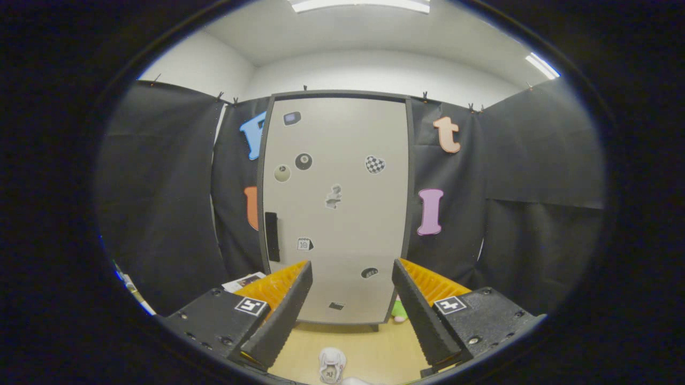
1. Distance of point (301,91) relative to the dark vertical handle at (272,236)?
47.9 cm.
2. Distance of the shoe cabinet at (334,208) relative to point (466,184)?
91.6 cm.
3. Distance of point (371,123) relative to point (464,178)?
83.3 cm.
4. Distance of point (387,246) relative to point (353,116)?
41.0 cm.
